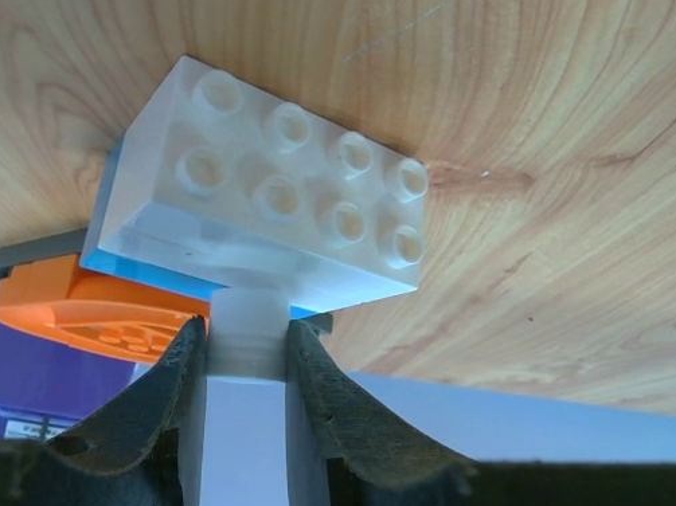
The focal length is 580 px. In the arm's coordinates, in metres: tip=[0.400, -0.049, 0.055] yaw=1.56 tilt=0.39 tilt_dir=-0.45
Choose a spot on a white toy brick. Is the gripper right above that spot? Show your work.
White toy brick: pixel (266, 201)
Spot straight below the gripper: (276, 187)
Offset right in the image ≈ -0.001 m
Offset up in the image ≈ 0.047 m, ignoring height (the point only appears below the landing spot because of the viewpoint)
Image right, in the arm's axes = (cos(yaw), sin(yaw)) = (cos(1.56), sin(1.56)) = (0.011, 1.000)
Image up, in the arm's axes = (-sin(yaw), cos(yaw)) = (-1.000, 0.011)
Move = offset right × image right + offset up × image up = -0.001 × (0.011, 1.000) + 0.047 × (-1.000, 0.011) = (-0.047, 0.000) m
Goal = tip + move = (0.400, -0.049) + (-0.047, 0.000) = (0.353, -0.049) m
Distance to move = √((-0.047)² + 0.000²) = 0.047 m
Lined up (within 0.02 m)? 0.047 ≥ 0.02, so no
